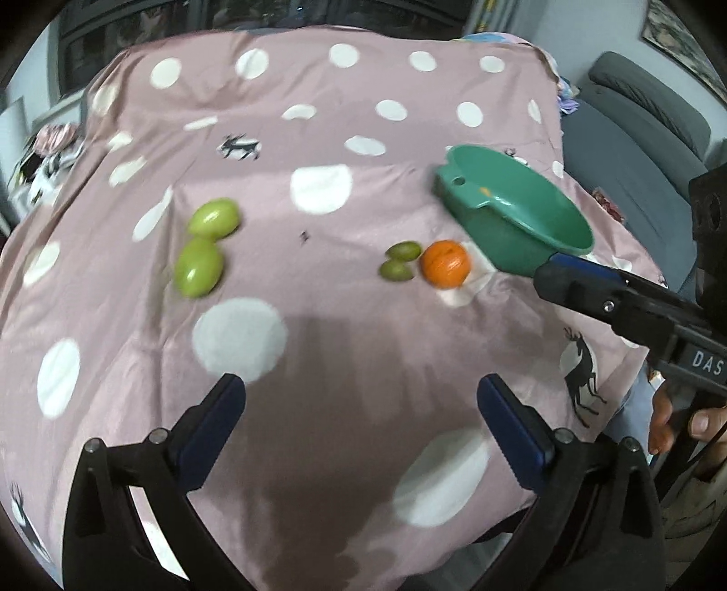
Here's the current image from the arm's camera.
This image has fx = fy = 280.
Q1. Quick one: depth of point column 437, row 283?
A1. 9.2 in

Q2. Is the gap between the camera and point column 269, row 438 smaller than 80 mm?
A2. no

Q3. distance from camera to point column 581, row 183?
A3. 21.8 in

